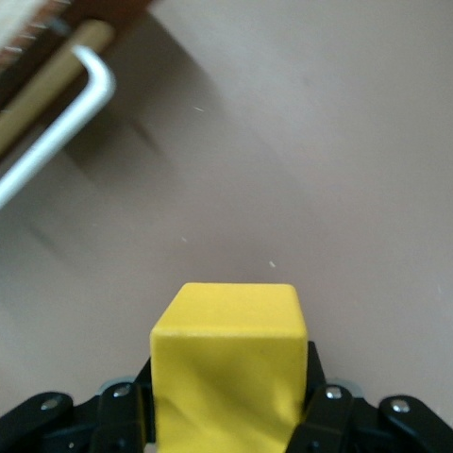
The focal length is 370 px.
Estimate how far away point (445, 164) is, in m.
0.394
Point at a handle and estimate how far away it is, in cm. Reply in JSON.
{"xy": [98, 90], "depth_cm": 25.4}
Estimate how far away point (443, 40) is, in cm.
37.7
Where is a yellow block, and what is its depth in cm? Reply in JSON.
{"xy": [228, 343], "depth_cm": 11.6}
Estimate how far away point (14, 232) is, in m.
0.416
